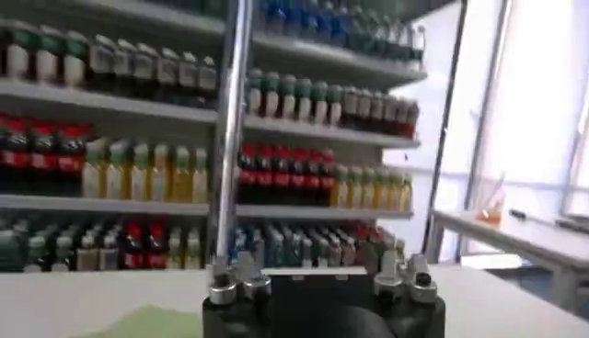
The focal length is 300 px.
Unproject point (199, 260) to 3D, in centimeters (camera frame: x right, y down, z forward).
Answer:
(-38.3, 34.9, 120.9)

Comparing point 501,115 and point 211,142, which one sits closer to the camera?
point 211,142

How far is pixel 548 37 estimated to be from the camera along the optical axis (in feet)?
8.344

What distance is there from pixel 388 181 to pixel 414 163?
822 mm

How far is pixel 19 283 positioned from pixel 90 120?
3.559ft

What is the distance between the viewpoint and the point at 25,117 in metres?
1.148

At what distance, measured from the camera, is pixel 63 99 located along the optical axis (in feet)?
3.266

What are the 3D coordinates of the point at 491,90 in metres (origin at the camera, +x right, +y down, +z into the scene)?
(1.565, -0.658, 2.399)

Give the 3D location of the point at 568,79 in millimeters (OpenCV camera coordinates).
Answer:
(2444, -840, 2704)

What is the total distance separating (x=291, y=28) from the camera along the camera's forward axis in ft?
4.292

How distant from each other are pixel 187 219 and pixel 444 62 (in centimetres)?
203.1

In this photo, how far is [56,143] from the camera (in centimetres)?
101.7

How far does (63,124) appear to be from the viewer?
1136mm

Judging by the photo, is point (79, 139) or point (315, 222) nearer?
point (79, 139)

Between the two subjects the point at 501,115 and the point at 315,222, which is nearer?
the point at 315,222

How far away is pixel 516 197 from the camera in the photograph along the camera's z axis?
269.1 cm

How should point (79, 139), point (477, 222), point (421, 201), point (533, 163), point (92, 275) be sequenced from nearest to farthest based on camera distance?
point (92, 275) → point (79, 139) → point (477, 222) → point (421, 201) → point (533, 163)

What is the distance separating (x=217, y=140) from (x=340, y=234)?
752 mm

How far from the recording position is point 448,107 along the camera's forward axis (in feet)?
4.723

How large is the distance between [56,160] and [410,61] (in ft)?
5.160

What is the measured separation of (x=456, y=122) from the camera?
2.319 m

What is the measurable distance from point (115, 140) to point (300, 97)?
0.791 meters

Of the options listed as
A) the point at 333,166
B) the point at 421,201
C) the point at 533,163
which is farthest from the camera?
the point at 533,163
